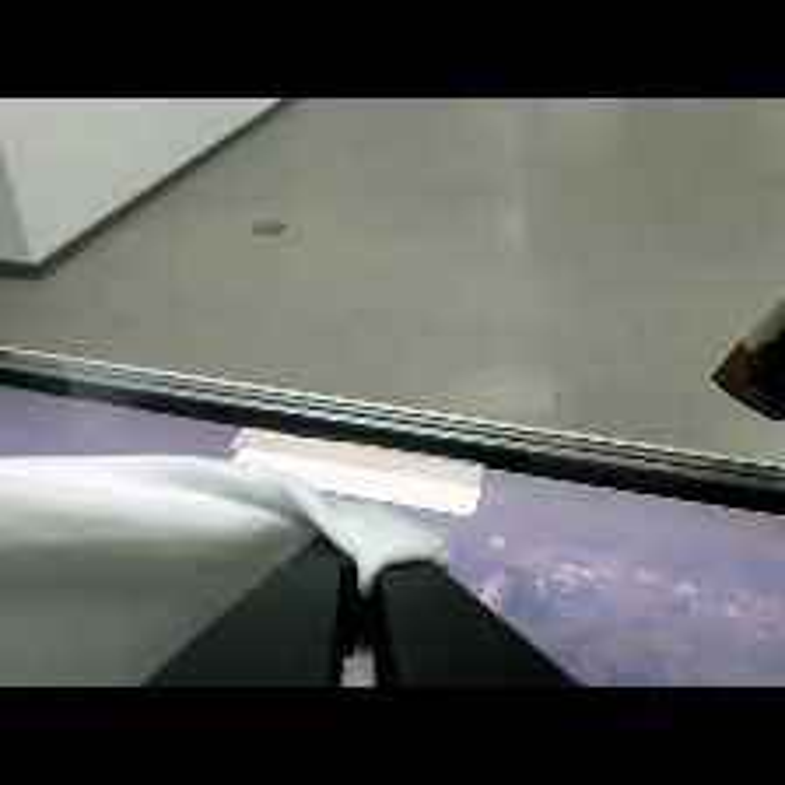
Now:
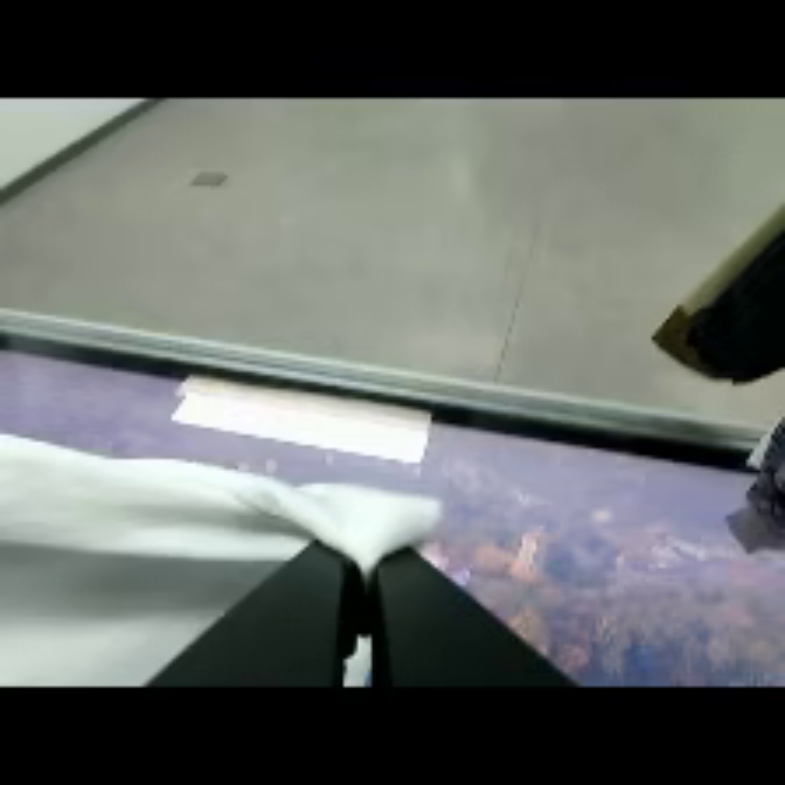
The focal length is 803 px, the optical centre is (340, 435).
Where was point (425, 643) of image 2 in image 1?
on the gripper
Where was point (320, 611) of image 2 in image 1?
on the gripper
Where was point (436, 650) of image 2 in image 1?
on the gripper
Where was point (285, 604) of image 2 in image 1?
on the gripper
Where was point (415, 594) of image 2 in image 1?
on the gripper
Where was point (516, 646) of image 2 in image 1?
on the gripper
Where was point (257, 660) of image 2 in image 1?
on the gripper
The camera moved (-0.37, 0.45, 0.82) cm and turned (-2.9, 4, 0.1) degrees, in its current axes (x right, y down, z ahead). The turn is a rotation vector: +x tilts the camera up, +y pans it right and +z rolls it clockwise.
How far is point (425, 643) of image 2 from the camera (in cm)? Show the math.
Match in image 1: it moves with the camera, so can't triangulate
Estimated depth ≈ 10.9 cm
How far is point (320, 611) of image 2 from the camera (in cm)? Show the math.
Match in image 1: it moves with the camera, so can't triangulate
Estimated depth ≈ 11.8 cm
